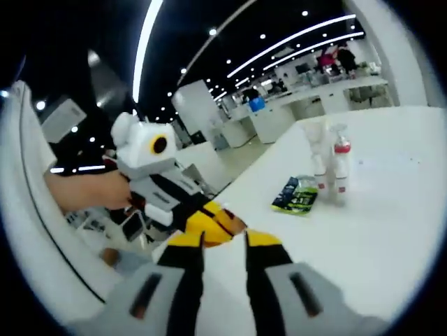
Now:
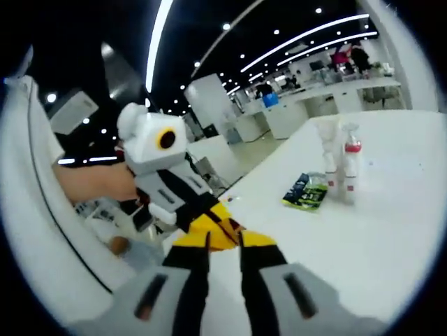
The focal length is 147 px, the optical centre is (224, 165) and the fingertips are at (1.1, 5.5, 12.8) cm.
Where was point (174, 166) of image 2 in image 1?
[165, 171]
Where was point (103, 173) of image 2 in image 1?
[95, 182]
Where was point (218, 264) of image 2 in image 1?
[213, 264]
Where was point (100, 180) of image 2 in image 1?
[91, 188]
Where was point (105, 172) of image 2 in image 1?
[96, 180]
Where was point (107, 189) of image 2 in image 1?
[100, 196]
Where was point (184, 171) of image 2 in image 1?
[175, 175]
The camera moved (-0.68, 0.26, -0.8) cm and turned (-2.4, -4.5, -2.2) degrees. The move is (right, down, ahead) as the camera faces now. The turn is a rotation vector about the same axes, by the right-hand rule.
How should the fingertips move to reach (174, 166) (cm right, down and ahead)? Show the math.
Same point in image 1: (165, 171)
Lens distortion: small
With the camera's turn undone = (165, 171) rotated by (2.4, 4.5, 2.2) degrees = (178, 163)
Shift in x = 178 − 174 = 4 px, too small to triangulate
Depth by eye ≈ 18.2 cm
Right of the camera ≈ -6.3 cm
Down from the camera ≈ 0.0 cm
From the fingertips = (right, down, depth) − fingertips = (-6.3, 0.0, 18.2) − (1.1, 5.5, 12.8) = (-7.4, -5.5, 5.4) cm
If I closed now, would that point be between the fingertips? no
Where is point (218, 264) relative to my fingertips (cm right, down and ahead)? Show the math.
Same point in image 1: (213, 264)
Lens distortion: too large to triangulate
Depth by eye ≈ 28.5 cm
Right of the camera ≈ -1.3 cm
Down from the camera ≈ 22.9 cm
From the fingertips = (right, down, depth) − fingertips = (-1.3, 22.9, 28.5) − (1.1, 5.5, 12.8) = (-2.4, 17.4, 15.7) cm
If I closed now, would that point be between the fingertips? no
